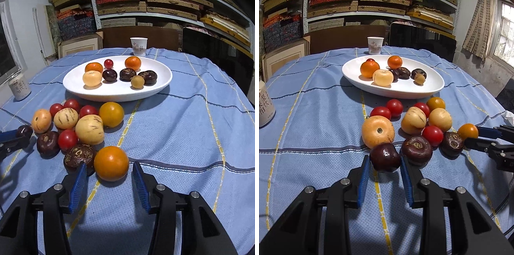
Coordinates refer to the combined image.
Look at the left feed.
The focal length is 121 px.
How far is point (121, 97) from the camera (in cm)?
17.8
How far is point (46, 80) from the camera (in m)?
0.379
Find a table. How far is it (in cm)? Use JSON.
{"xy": [178, 137], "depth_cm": 15.3}
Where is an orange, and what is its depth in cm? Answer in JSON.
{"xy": [111, 163], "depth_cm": 11.3}
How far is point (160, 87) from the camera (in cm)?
17.9
